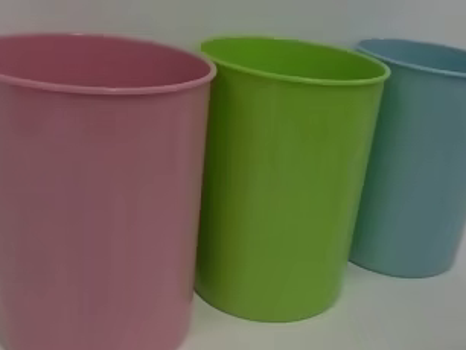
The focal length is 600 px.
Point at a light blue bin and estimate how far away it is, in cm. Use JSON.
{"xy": [436, 124], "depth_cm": 56.8}
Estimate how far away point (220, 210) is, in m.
0.50
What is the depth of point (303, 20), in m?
0.61
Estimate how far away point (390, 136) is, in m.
0.58
